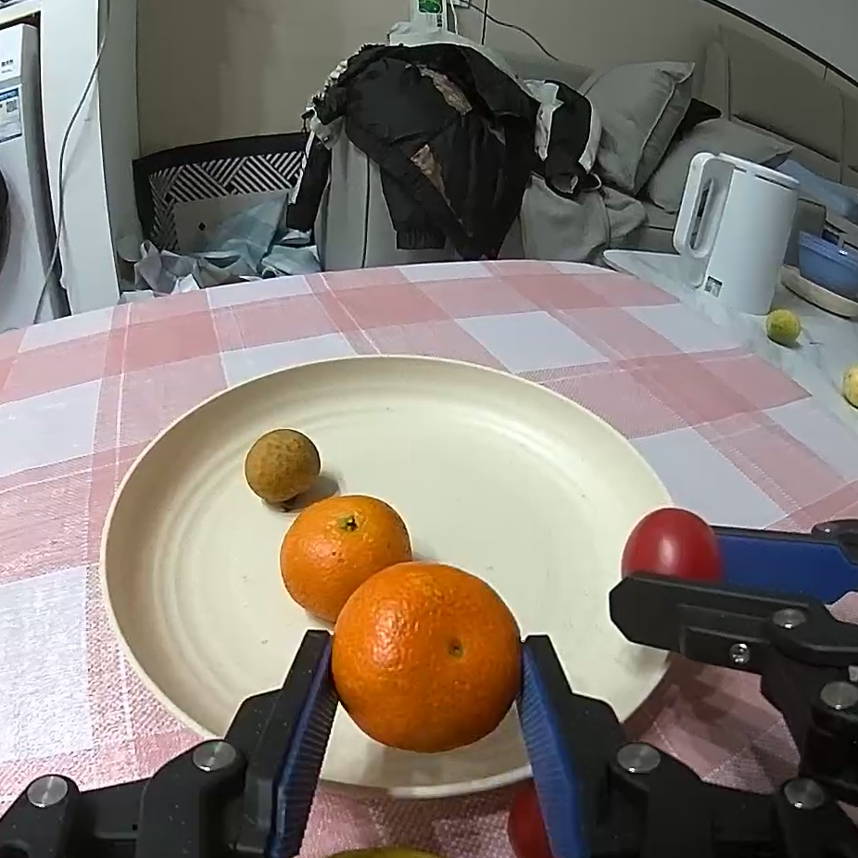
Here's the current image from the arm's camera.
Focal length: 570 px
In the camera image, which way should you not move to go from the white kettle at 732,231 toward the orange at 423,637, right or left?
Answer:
right
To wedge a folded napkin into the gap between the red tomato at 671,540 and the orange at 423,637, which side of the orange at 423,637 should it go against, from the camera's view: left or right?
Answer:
right
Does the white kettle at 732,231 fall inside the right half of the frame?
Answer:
yes
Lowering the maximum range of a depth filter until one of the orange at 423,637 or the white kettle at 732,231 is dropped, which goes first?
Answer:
the white kettle
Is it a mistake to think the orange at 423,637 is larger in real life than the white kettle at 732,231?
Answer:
yes
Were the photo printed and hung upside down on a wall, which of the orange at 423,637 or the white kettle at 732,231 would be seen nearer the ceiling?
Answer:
the orange
